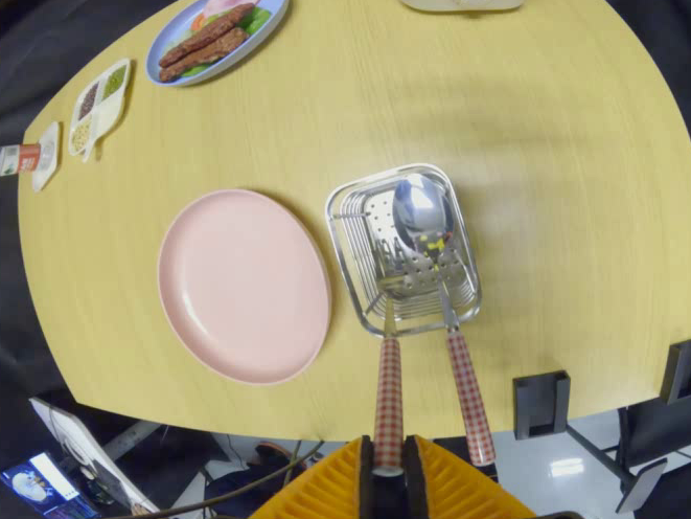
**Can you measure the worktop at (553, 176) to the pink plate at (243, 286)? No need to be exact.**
0.31 m

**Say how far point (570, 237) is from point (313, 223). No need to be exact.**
0.23 m

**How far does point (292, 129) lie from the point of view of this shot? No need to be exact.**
0.29 m

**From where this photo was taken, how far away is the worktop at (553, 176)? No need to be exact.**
0.23 m

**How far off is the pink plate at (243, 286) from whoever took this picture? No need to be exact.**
0.33 m

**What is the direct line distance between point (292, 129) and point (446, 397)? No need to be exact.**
0.33 m

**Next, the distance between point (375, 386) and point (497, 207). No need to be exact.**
0.23 m

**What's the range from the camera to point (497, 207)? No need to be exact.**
0.25 m

